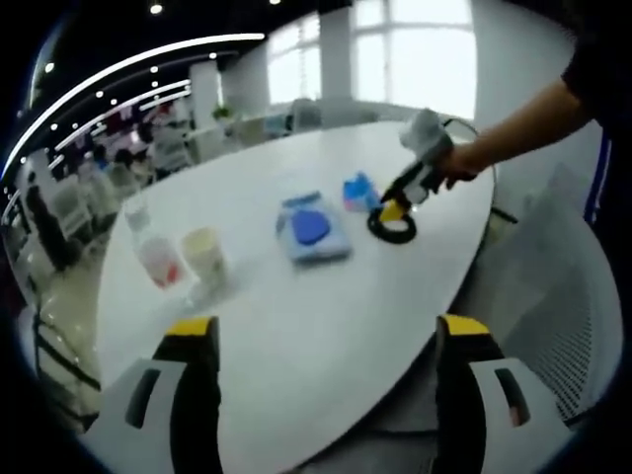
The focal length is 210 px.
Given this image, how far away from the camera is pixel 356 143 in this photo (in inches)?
41.09

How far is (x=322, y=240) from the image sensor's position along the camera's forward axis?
0.39m

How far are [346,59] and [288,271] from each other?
10.674 feet

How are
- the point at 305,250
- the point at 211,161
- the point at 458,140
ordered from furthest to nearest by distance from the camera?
the point at 458,140, the point at 211,161, the point at 305,250

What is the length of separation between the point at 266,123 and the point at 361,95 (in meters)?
1.45

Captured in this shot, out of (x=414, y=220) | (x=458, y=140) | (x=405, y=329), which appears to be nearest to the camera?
(x=405, y=329)

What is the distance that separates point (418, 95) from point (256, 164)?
2.27 m

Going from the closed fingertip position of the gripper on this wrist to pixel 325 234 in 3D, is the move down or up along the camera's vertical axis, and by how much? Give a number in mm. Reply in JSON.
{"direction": "up", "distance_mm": 46}

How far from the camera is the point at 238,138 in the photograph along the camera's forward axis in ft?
8.99

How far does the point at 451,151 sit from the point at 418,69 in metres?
2.52

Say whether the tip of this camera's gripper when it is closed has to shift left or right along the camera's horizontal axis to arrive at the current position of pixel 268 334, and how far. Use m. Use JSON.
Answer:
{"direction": "left", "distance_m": 0.072}

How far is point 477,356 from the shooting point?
60 millimetres

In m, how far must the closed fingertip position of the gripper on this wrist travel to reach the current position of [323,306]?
0.17

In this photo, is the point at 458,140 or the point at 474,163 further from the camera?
the point at 458,140

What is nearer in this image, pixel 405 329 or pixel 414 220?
pixel 405 329

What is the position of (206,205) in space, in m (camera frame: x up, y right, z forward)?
(0.077, -0.347, 0.546)

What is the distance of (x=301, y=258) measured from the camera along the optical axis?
0.36 m

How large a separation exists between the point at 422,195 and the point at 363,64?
2970 millimetres

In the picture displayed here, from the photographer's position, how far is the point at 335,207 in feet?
1.63

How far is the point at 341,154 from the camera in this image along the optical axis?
0.86 meters

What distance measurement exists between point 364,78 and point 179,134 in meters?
2.72

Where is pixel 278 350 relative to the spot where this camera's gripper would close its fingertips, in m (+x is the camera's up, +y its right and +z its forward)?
(-0.097, -0.055, 0.105)

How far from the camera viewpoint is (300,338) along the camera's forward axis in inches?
9.59

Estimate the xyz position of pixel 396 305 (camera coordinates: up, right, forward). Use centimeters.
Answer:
(-10.5, 10.2, 27.6)

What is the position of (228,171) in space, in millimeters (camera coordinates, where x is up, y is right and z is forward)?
(251, -397, 780)

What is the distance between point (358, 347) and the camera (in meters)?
0.23

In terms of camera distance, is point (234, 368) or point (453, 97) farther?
point (453, 97)
